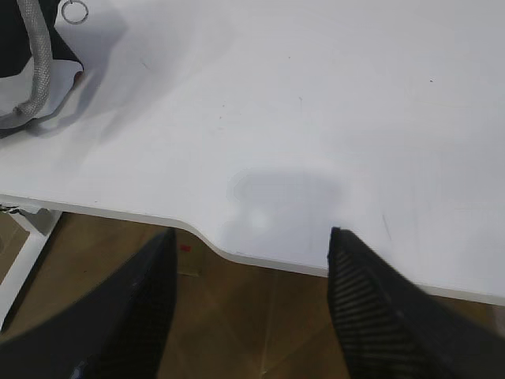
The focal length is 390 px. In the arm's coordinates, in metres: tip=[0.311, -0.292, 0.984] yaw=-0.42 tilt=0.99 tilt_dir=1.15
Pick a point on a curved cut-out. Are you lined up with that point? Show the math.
Curved cut-out: pixel (220, 249)
Spot straight below the gripper: (247, 353)
Offset right in the picture ≈ -0.022 m
Offset up in the picture ≈ 0.084 m
Picture right, in the arm's axes = (cos(yaw), sin(yaw)) = (cos(-0.42), sin(-0.42)) = (0.913, -0.408)
Picture up, in the arm's axes = (-sin(yaw), cos(yaw)) = (0.408, 0.913)
Move = offset right × picture right + offset up × picture up = -0.022 × (0.913, -0.408) + 0.084 × (0.408, 0.913) = (0.014, 0.086) m
Target = tip + move = (0.311, -0.292) + (0.014, 0.086) = (0.325, -0.206) m
Distance to move = √(0.014² + 0.086²) = 0.087 m
Lined up (within 0.02 m)? 0.087 ≥ 0.02, so no
